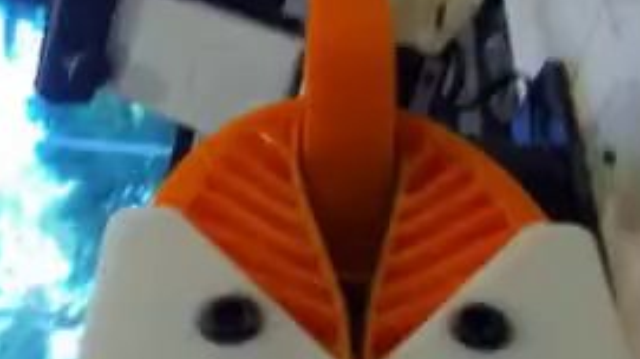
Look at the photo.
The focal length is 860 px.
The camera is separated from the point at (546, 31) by 62.4 cm.
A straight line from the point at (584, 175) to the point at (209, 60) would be 24.8 cm long.
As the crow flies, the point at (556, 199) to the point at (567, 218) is 1.3 cm.
